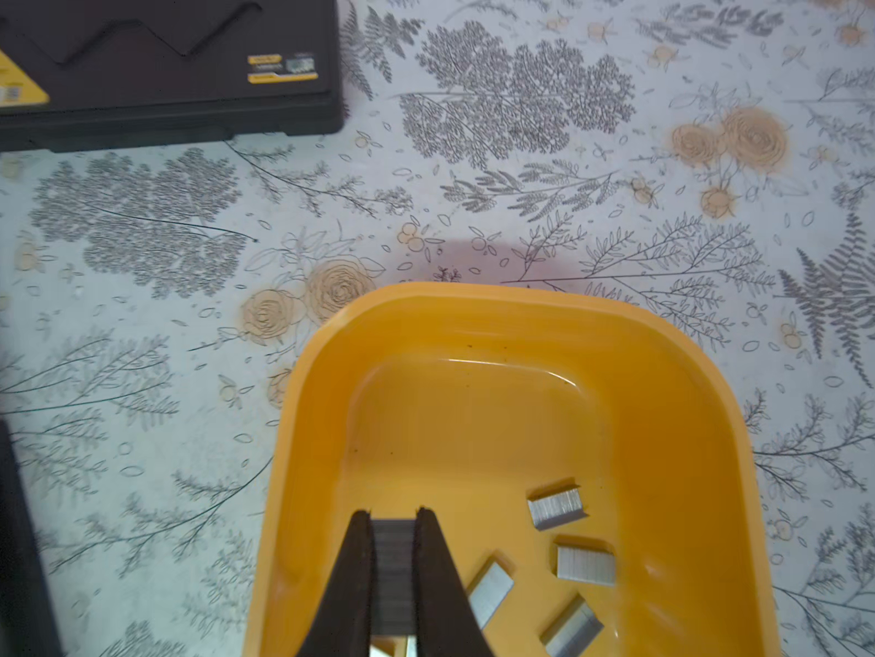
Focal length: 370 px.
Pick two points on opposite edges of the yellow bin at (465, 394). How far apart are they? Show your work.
Physical size: about 16.3 cm
Edges: (272, 472), (754, 472)
Size in the image = 754 - 272 = 482 px
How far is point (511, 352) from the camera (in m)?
0.187
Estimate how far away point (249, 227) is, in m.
0.217
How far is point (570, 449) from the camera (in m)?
0.186
